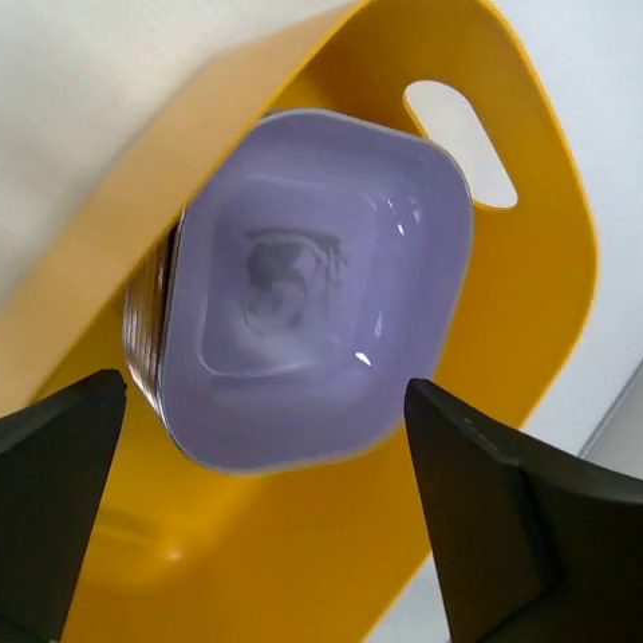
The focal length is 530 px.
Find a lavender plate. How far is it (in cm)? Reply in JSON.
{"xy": [323, 248], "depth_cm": 24.4}
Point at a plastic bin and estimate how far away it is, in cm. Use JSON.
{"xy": [204, 555], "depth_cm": 33.0}
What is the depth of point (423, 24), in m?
0.167
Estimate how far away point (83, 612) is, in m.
0.268
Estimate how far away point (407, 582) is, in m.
0.261
